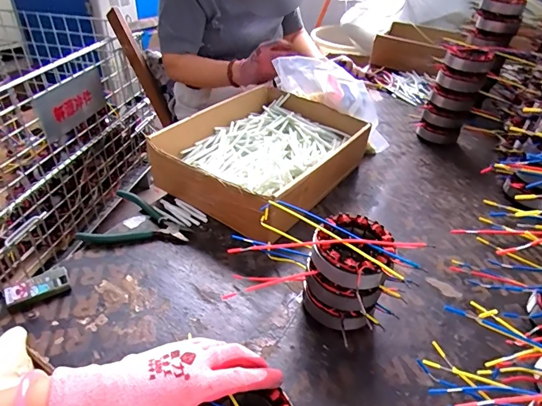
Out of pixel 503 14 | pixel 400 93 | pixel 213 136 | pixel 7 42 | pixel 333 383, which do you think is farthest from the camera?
pixel 7 42

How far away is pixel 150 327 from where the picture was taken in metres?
0.442

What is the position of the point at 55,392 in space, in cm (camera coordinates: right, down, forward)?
(-16.1, 14.1, 29.1)

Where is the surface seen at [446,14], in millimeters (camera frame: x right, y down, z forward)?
(583, -628, 1296)

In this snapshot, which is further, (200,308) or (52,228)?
(52,228)

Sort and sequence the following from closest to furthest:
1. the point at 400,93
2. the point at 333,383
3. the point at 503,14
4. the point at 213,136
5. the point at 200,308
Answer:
the point at 333,383 < the point at 200,308 < the point at 213,136 < the point at 503,14 < the point at 400,93

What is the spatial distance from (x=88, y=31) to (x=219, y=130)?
37.62 inches

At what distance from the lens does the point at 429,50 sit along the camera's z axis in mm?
1174

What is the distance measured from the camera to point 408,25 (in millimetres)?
1271

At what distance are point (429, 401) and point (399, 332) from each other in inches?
3.12

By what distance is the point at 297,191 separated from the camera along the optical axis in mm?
541

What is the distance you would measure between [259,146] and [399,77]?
604mm

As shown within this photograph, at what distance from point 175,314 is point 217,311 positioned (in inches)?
1.93

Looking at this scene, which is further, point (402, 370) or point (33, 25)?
point (33, 25)

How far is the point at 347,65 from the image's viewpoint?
3.158 feet

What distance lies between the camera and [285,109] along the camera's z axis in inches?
30.46

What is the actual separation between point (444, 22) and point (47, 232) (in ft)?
4.569

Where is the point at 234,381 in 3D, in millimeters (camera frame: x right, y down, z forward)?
(-31, 150, 327)

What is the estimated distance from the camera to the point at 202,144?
0.674 meters

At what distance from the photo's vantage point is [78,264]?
1.661 feet

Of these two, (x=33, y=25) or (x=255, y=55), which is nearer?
(x=255, y=55)

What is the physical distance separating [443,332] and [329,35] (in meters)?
1.559

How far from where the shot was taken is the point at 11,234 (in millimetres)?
930
